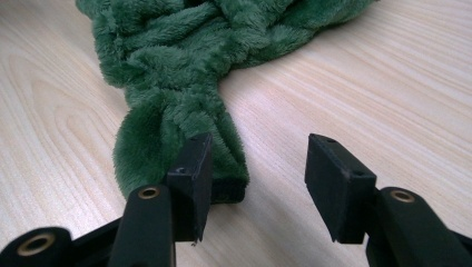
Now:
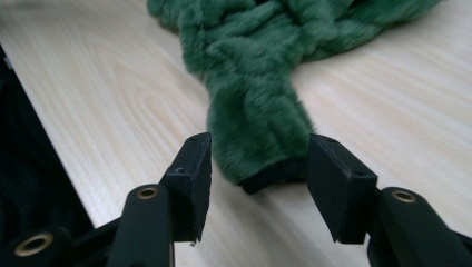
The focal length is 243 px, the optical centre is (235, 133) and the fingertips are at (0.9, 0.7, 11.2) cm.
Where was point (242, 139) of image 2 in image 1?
[152, 166]
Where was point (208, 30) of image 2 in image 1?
[127, 37]
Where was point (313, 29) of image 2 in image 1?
[243, 36]
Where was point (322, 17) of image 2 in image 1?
[253, 23]
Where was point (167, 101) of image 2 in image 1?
[90, 120]
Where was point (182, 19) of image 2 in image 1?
[95, 26]
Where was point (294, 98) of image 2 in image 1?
[216, 113]
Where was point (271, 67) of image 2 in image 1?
[195, 78]
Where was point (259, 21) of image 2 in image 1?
[190, 26]
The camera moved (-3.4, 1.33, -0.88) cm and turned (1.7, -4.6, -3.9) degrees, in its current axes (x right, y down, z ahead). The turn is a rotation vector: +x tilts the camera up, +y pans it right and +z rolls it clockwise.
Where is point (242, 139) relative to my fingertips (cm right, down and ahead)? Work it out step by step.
Match in image 1: (152, 166)
Lens distortion: small
With the camera's turn undone = (152, 166) rotated by (-1.7, 4.6, 3.9) degrees = (171, 168)
Parallax in x = 171 - 242 = -71 px
Pixels from centre = 171 - 235 = -64 px
Depth = (focal length · move right - pixels from centre · move ahead) / parallax = (243 · (-3.4) - (-64) · (-0.88)) / (-71) = (-826.2 - 56.32) / (-71) = -882.52 / (-71) = 12.4 cm
Right of the camera = (x - centre x) · depth / focal length = (242 - 235) · 12.4 / 243 = 0.4 cm
Down from the camera = (y - centre y) · depth / focal length = (139 - 133) · 12.4 / 243 = 0.3 cm
From the fingertips = (right, down, depth) - fingertips = (0.4, 0.3, 12.4) - (0.9, 0.7, 11.2) = (-0.5, -0.4, 1.2) cm
If I closed now, would that point be between the fingertips? maybe
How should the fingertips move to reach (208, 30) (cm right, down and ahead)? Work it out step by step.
Match in image 1: (127, 37)
Lens distortion: small
With the camera's turn undone = (127, 37) rotated by (-1.7, 4.6, 3.9) degrees = (157, 42)
Parallax in x = 157 - 208 = -51 px
Pixels from centre = 157 - 235 = -78 px
Depth = (focal length · move right - pixels from centre · move ahead) / parallax = (243 · (-3.4) - (-78) · (-0.88)) / (-51) = (-826.2 - 68.64) / (-51) = -894.84 / (-51) = 17.5 cm
Right of the camera = (x - centre x) · depth / focal length = (208 - 235) · 17.5 / 243 = -1.9 cm
Down from the camera = (y - centre y) · depth / focal length = (30 - 133) · 17.5 / 243 = -7.4 cm
From the fingertips = (right, down, depth) - fingertips = (-1.9, -7.4, 17.5) - (0.9, 0.7, 11.2) = (-2.8, -8.1, 6.3) cm
If I closed now, would that point be between the fingertips? no
